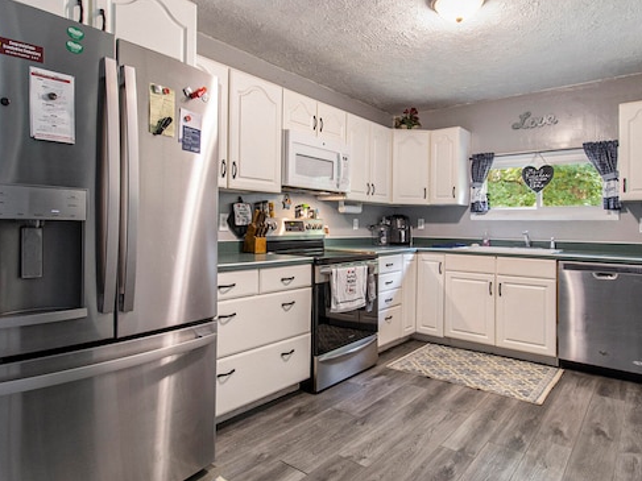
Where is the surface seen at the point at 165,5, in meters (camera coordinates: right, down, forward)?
(-0.70, -1.06, 1.93)

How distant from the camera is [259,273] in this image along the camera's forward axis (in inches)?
95.2

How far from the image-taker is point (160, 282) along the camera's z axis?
5.51ft

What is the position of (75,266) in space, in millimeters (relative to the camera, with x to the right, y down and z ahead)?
(-837, 90, 1472)

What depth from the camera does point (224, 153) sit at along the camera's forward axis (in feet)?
8.72

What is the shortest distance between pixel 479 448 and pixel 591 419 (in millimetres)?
810

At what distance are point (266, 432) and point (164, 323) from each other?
941 mm

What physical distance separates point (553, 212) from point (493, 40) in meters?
1.81

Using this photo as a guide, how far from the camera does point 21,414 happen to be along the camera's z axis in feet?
4.41

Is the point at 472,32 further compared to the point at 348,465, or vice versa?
the point at 472,32

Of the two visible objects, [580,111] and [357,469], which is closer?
[357,469]

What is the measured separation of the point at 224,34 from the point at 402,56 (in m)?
1.29

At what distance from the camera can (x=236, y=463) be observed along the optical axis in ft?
6.49

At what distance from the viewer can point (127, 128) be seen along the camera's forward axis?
1.54 metres

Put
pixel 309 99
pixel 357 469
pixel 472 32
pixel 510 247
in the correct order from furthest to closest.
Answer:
pixel 510 247, pixel 309 99, pixel 472 32, pixel 357 469

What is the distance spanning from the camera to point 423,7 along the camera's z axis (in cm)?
245

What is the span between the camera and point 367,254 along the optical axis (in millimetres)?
3141

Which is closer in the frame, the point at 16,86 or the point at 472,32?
the point at 16,86

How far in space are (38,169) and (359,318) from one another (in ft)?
7.30

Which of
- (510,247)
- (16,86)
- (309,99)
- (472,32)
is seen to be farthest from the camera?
(510,247)

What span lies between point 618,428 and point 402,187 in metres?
2.63

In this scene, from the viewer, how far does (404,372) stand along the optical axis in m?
3.17

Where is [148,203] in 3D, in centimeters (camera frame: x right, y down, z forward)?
(-65, -14, 162)
